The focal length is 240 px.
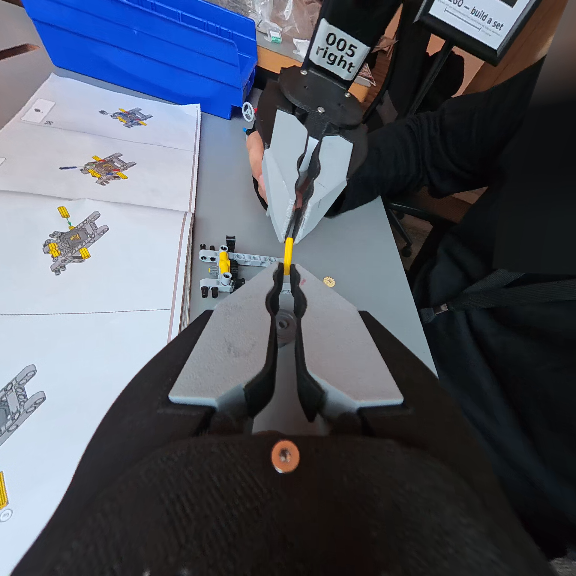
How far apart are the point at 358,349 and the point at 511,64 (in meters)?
5.736

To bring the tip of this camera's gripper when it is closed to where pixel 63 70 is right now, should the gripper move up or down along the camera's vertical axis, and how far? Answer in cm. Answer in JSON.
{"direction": "up", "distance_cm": 31.5}

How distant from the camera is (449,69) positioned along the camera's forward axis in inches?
34.46

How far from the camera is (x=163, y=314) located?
0.181 m

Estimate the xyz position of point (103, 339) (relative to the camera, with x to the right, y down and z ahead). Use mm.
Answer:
(-126, 35, 164)

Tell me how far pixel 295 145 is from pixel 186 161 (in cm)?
20.4

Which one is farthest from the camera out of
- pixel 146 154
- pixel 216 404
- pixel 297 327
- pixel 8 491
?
pixel 146 154

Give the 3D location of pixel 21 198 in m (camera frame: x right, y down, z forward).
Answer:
(-0.222, -0.074, 0.202)

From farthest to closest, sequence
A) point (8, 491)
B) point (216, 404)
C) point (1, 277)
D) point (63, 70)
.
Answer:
point (63, 70)
point (1, 277)
point (8, 491)
point (216, 404)

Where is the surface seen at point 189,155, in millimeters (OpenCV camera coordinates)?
(-130, -174, 318)

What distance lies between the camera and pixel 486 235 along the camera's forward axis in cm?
26.1

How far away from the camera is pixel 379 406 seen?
63 millimetres

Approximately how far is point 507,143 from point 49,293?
0.478 m

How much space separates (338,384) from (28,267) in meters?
0.235

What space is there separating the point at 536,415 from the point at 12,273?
0.418 m

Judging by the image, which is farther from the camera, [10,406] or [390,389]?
[10,406]

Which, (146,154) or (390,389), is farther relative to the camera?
(146,154)

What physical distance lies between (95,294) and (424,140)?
0.437 m

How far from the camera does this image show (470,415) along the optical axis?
0.239 m

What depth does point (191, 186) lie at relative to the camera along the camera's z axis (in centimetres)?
28.3

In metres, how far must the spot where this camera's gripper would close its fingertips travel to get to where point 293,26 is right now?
0.704

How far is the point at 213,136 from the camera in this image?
0.370m

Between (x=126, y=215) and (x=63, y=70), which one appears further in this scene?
(x=63, y=70)

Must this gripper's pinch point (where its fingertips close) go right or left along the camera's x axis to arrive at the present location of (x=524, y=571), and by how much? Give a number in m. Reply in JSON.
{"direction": "right", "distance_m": 0.038}

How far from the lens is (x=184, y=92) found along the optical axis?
0.386 metres

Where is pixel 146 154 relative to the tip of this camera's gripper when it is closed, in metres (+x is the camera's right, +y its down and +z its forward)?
(-0.172, -0.147, 0.142)

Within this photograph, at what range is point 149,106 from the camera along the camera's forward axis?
36.3 cm
